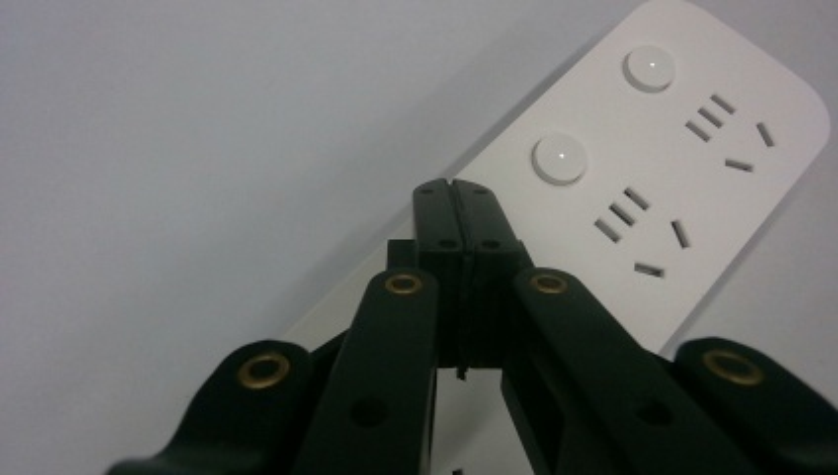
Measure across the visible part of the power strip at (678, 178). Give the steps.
Physical size ≈ 6.7 cm
Endpoints: (557, 81), (750, 236)
Apparent size = √((750 − 557)² + (236 − 81)²) = 248 px
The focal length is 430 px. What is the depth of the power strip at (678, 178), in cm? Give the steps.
Distance = focal length × physical size / apparent size = 430 × 6.7 / 248 = 11.6 cm
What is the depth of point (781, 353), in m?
0.134
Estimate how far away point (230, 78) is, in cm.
16.0
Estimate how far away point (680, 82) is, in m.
0.126
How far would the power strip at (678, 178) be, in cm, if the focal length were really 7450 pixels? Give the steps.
Distance = focal length × physical size / apparent size = 7450 × 6.7 / 248 = 201.3 cm
